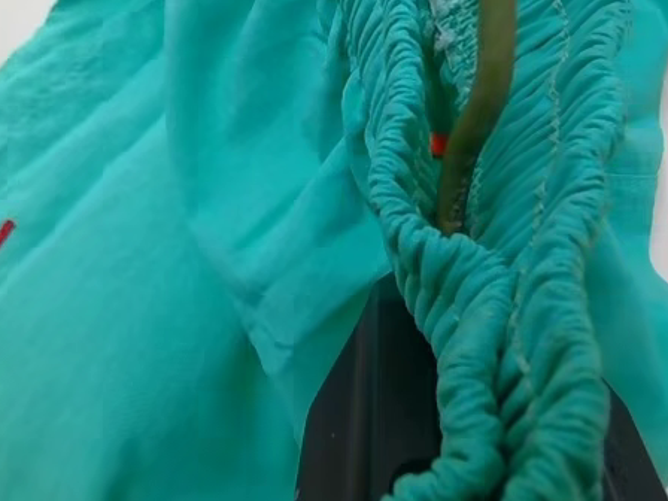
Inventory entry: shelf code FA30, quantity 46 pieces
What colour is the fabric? The fabric is teal.
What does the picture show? A close-up of a teal garment with a gathered, elastic-looking band bunched up over a black object, on a pale surface.
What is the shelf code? The shelf code is FA30.
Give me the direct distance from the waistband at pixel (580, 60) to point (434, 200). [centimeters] Approximately 2.9 cm.
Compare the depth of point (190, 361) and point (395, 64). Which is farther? Point (190, 361).
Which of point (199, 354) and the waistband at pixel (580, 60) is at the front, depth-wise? The waistband at pixel (580, 60).
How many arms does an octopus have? An octopus has eight arms.
